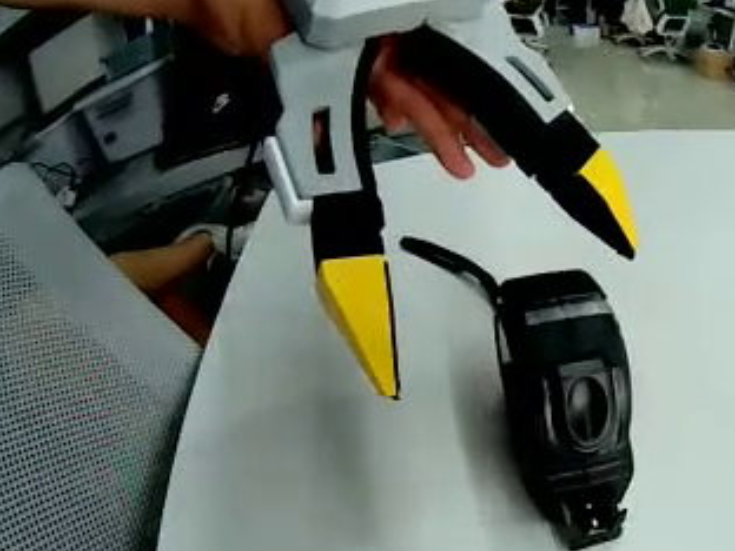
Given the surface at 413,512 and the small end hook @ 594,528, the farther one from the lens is the surface at 413,512.
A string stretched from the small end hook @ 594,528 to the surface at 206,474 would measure 0.206 m.
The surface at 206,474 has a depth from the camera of 0.258 m.
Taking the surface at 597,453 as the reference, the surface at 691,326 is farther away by 0.095 m.
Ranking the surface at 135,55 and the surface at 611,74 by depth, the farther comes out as the surface at 611,74.
